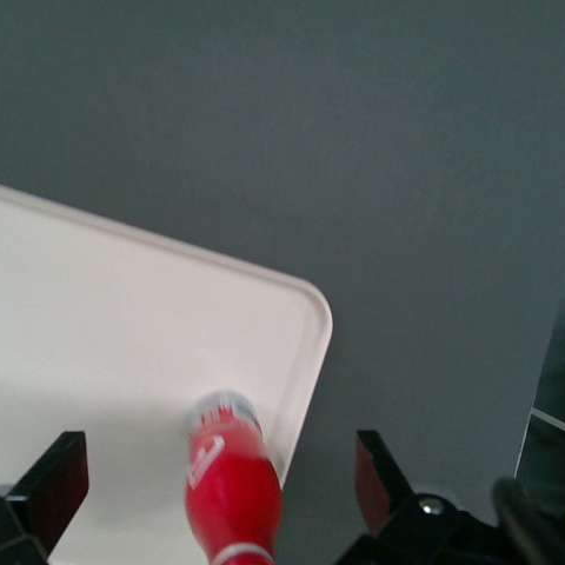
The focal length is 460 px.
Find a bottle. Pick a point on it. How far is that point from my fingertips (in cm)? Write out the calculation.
Where the fingertips would meet: at (215, 439), depth ≈ 15.5 cm
Bottle: at (232, 487), depth ≈ 22.3 cm
Forward = object depth − fingertip depth = 22.3 − 15.5 = 6.8 cm
Right of the fingertips ≈ 0.4 cm
Down from the fingertips ≈ 4.8 cm
Total distance = √(forward² + right² + down²) = √(6.8² + 0.4² + 4.8²) = 8.3 cm
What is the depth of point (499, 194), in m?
0.357
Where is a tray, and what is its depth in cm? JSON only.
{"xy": [39, 353], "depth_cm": 31.5}
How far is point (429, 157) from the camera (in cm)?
34.5
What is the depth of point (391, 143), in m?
0.340
